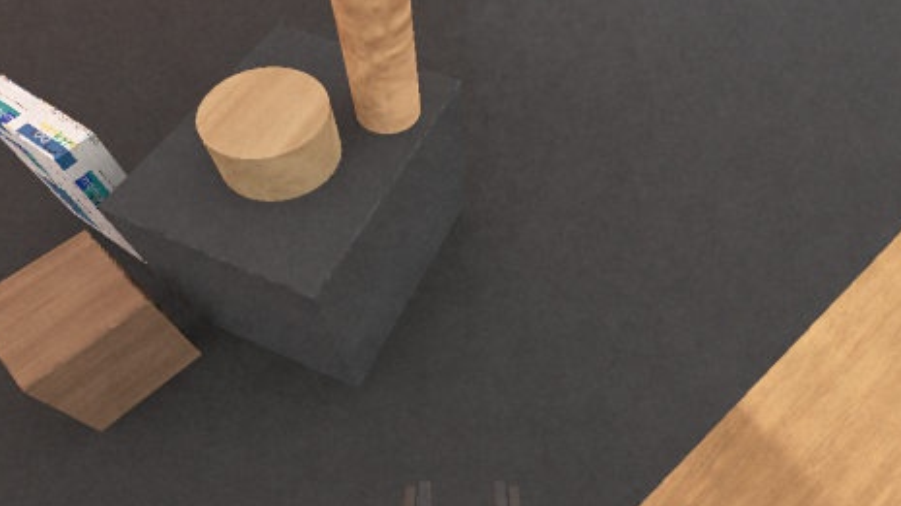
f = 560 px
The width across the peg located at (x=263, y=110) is 0.039 m.
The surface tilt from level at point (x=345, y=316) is 90 degrees.
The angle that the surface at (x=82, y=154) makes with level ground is 89 degrees.
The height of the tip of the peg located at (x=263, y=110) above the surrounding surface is 0.018 m.
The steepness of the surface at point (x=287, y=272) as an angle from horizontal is 1 degree.
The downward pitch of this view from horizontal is 55 degrees.
